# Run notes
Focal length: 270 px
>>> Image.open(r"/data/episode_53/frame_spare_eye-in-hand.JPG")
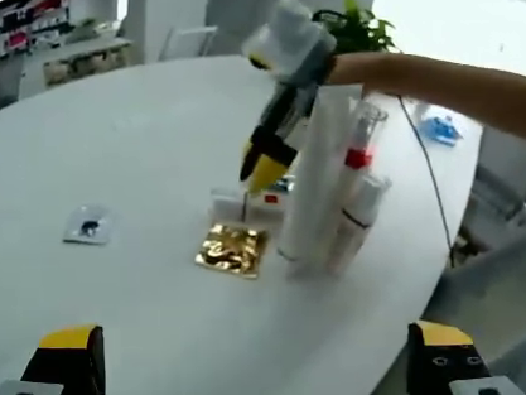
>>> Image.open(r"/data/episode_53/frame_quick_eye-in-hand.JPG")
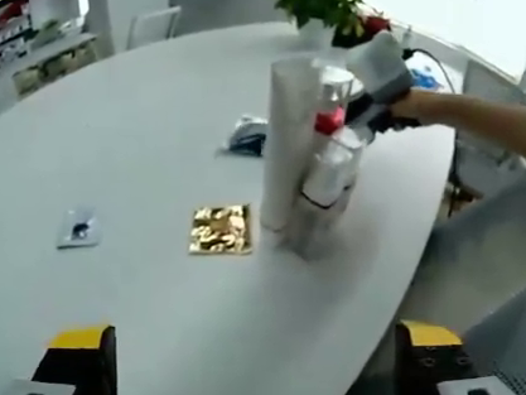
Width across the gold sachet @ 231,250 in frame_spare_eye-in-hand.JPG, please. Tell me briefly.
Probably around 6.3 cm.
